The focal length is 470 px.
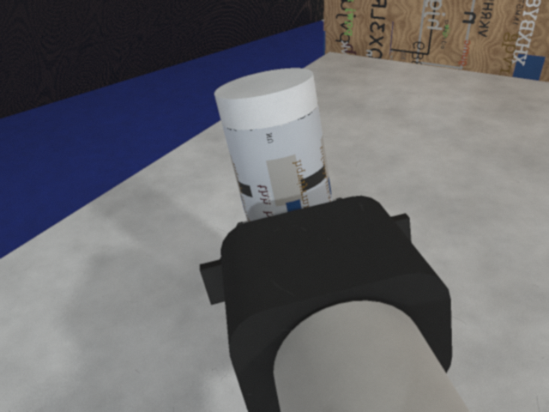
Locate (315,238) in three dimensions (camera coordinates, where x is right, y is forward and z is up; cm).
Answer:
(1.6, 18.5, -1.3)

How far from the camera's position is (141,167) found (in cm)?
227.6

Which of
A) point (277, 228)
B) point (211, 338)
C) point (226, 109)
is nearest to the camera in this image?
point (277, 228)

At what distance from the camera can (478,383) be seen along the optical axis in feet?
0.933

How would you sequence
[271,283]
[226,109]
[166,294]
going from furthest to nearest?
[166,294] > [226,109] > [271,283]

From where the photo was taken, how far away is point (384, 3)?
0.729 metres

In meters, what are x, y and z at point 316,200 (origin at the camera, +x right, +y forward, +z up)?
(0.021, 0.242, 0.003)

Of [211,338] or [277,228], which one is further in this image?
[211,338]

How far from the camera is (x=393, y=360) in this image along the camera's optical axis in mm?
129

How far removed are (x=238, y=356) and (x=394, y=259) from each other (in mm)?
63

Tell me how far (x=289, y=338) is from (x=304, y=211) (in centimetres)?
6.7

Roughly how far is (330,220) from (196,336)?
0.566 feet

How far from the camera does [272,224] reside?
20.1 centimetres

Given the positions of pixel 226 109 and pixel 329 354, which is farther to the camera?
pixel 226 109

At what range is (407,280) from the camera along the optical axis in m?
0.156

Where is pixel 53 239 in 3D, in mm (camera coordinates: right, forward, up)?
(-198, 421, -30)

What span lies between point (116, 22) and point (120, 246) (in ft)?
10.147

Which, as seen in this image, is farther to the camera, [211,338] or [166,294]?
[166,294]

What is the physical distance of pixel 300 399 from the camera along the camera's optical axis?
0.133m

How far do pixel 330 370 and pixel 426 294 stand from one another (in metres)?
0.049

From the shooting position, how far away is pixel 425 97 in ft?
2.101

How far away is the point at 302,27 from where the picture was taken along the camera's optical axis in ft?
13.801

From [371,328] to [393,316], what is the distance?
0.013 meters
